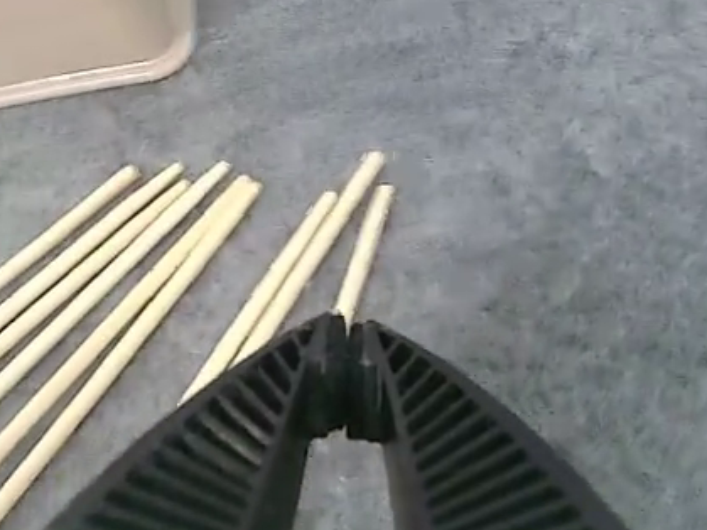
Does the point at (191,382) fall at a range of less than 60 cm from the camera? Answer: yes
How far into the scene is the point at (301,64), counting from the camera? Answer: ~27.9 cm
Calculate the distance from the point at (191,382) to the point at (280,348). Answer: ~12.2 cm
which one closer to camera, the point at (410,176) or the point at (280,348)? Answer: the point at (280,348)
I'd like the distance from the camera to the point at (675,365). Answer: ~21.3 cm
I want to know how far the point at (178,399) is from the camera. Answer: ~23.7 cm
